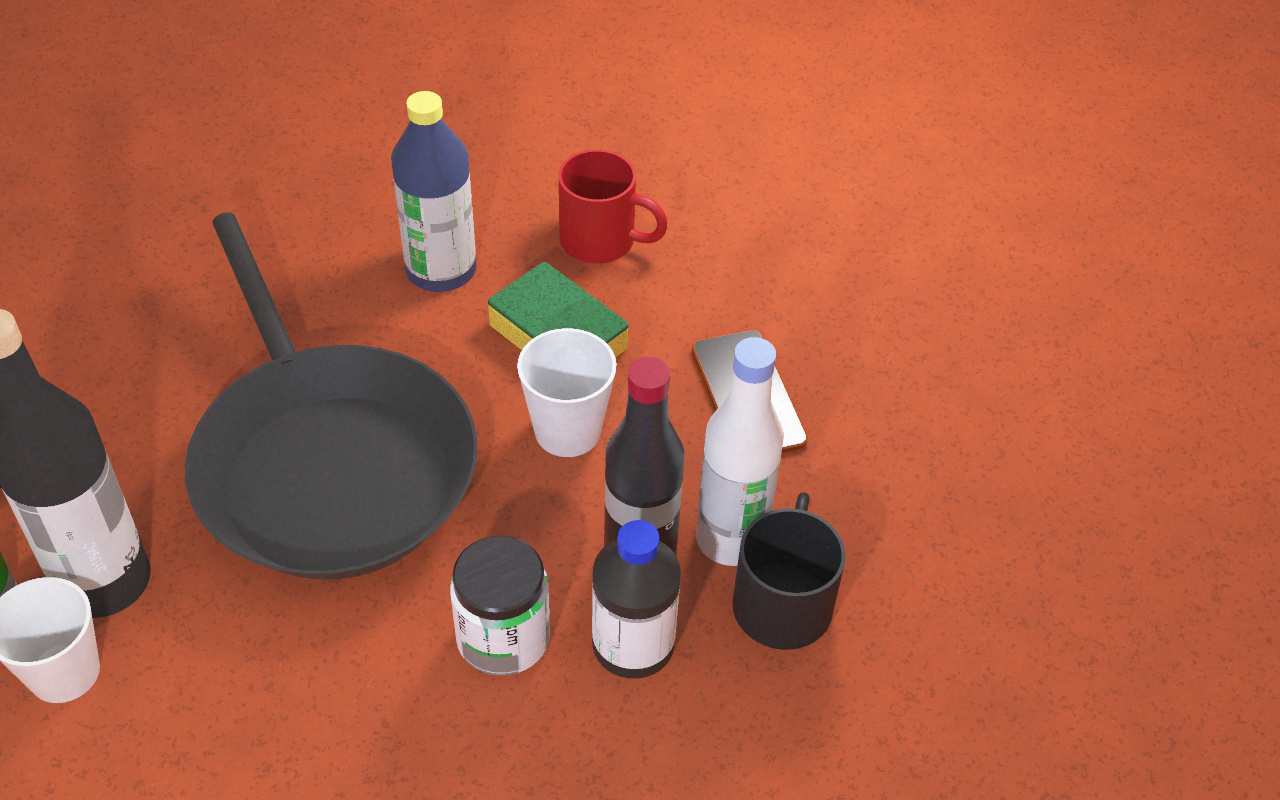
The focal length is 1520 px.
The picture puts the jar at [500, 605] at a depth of 1.1 metres.
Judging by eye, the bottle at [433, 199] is 1.4 metres from the camera.
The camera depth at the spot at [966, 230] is 1.5 metres.
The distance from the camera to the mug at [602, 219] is 1.4 metres.
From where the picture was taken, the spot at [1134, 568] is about 1.3 metres away.
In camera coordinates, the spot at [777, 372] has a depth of 1.4 metres.
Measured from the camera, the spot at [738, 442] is 1.1 metres away.
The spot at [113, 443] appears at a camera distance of 1.3 metres.
